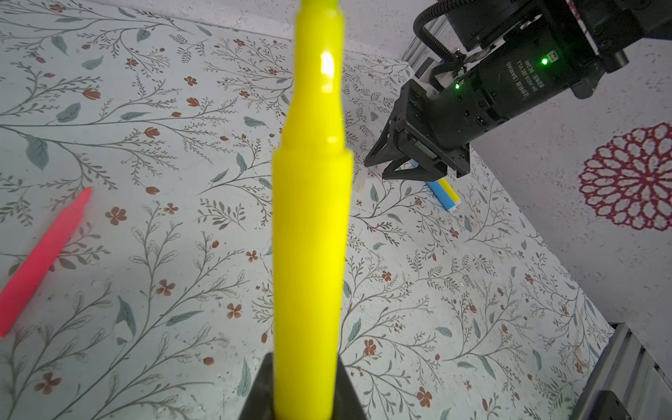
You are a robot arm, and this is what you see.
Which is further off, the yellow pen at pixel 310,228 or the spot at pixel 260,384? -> Looks like the spot at pixel 260,384.
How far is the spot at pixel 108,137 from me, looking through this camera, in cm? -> Somewhere near 24.9 cm.
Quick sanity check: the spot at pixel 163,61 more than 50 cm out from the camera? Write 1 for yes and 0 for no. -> 0
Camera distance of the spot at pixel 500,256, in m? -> It's about 0.490 m away.
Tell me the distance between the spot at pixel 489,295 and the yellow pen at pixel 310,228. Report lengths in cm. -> Close to 45.5 cm.
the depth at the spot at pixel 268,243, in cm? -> Maybe 28.1 cm.
